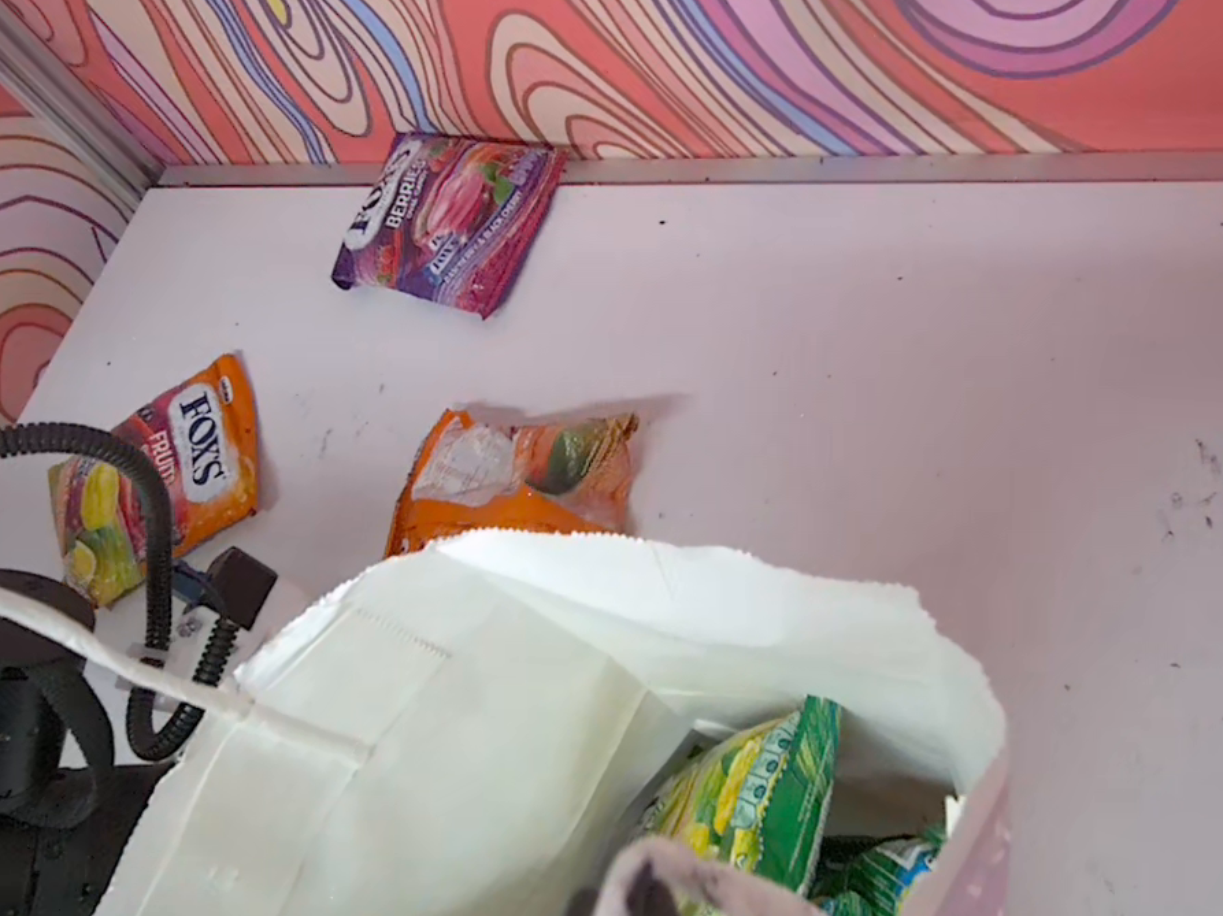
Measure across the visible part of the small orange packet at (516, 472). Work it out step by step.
True size ≈ 13.1 cm
Edge pixels: (407, 484), (633, 461)
Size in the image = sqrt((633 - 407)^2 + (484 - 461)^2) = 227 px
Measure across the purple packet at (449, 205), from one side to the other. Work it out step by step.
True size ≈ 11.8 cm
Edge pixels: (431, 300), (463, 139)
Size in the image = sqrt((463 - 431)^2 + (300 - 139)^2) = 164 px
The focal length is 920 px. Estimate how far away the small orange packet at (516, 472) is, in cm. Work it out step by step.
Distance = focal length * true size / size in the image = 920 * 13.1 / 227 = 53.1 cm
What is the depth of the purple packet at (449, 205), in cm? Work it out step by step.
Distance = focal length * true size / size in the image = 920 * 11.8 / 164 = 66.2 cm
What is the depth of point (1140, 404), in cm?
44.6
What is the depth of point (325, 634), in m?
0.227
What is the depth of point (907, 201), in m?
0.547
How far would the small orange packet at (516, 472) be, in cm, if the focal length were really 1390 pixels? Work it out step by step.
Distance = focal length * true size / size in the image = 1390 * 13.1 / 227 = 80.2 cm
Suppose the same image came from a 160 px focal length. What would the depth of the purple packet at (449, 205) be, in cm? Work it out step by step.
Distance = focal length * true size / size in the image = 160 * 11.8 / 164 = 11.5 cm
